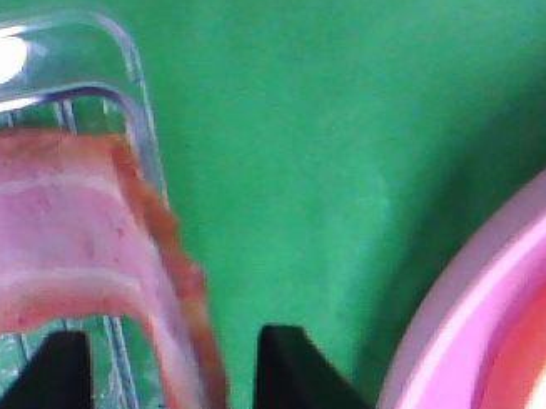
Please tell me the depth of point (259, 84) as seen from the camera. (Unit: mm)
Somewhere near 187mm.
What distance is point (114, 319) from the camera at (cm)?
I'd say 19.8cm.
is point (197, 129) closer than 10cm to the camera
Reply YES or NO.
NO
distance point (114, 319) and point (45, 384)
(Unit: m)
Approximately 0.102m.
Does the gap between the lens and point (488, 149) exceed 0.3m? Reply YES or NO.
NO
